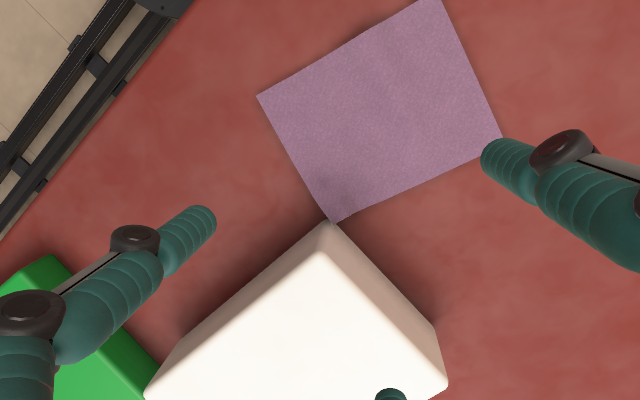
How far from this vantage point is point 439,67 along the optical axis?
33.8cm

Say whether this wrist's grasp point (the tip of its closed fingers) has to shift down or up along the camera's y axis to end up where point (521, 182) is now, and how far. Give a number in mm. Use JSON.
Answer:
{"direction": "up", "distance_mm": 35}

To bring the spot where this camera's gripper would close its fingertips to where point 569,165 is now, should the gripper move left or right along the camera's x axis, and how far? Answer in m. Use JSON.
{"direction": "right", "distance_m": 0.045}

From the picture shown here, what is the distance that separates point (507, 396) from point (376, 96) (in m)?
0.380

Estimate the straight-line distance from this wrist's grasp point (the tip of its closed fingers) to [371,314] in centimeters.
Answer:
17.9

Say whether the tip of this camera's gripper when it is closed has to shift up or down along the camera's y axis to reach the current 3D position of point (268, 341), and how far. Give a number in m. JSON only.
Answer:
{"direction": "down", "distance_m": 0.101}

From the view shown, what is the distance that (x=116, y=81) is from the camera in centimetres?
111.0

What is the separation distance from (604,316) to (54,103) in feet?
4.622

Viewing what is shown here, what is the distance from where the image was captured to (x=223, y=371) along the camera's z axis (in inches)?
14.36

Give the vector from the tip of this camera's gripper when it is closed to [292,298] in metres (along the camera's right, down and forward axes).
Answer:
(-0.041, 0.057, 0.167)

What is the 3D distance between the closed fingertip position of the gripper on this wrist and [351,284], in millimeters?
165

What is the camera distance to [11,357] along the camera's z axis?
0.073m

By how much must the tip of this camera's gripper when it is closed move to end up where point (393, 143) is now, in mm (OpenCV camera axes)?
(54, -84, 199)

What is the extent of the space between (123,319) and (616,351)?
19.79 inches

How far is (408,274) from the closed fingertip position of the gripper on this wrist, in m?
0.263

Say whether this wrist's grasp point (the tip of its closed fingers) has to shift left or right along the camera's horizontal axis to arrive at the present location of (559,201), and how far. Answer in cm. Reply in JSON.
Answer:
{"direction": "right", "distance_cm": 3.9}

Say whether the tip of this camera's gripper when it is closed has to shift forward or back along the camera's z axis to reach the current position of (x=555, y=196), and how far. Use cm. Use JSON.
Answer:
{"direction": "back", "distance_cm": 7.4}

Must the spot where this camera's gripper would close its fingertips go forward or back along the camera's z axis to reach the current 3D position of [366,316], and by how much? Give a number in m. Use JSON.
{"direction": "forward", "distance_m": 0.164}

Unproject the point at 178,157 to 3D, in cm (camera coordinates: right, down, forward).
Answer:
(-15.0, -4.5, 39.8)

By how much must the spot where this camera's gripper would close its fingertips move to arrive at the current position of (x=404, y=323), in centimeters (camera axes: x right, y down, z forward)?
(6.3, 8.7, 19.1)
